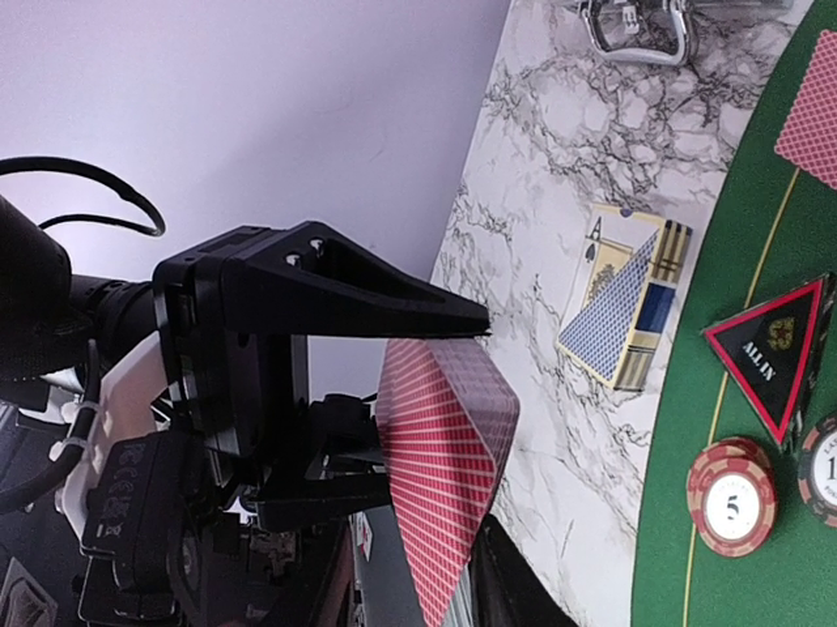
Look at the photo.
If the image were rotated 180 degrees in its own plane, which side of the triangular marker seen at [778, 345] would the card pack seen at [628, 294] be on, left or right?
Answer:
right
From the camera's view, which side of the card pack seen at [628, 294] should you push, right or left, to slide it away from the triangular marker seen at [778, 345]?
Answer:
right
